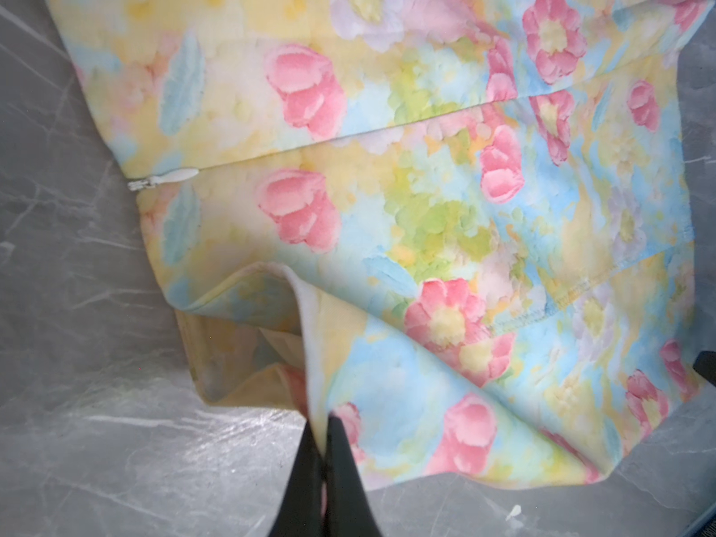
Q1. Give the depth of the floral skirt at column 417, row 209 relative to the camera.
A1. 15.5 cm

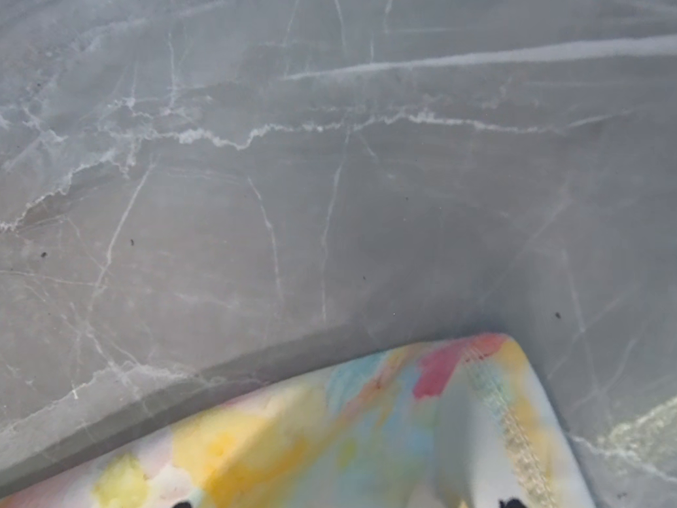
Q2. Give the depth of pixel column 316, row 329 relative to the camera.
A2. 15.0 cm

